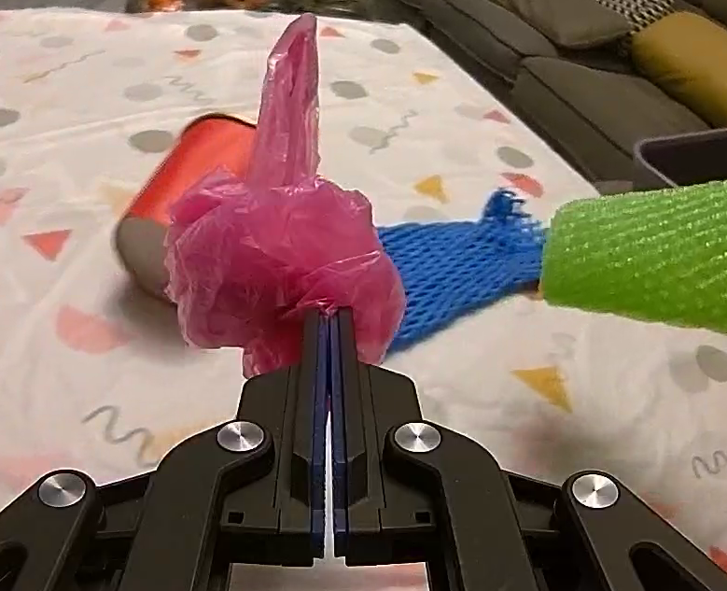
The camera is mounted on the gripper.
How much farther than the spot at (272, 521) is the spot at (574, 175) from the camera?
=> 36.9 cm behind.
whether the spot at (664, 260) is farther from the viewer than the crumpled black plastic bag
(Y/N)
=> There isn't a crumpled black plastic bag in this view.
Give me the difference in range between the spot at (63, 70) and the spot at (658, 450), the first being farther.
=> Something like 15.5 cm.
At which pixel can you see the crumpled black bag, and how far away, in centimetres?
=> I don't see a crumpled black bag.
Is the crumpled pink plastic bag more in the foreground than the spot at (622, 235)? (Y/N)
=> Y.
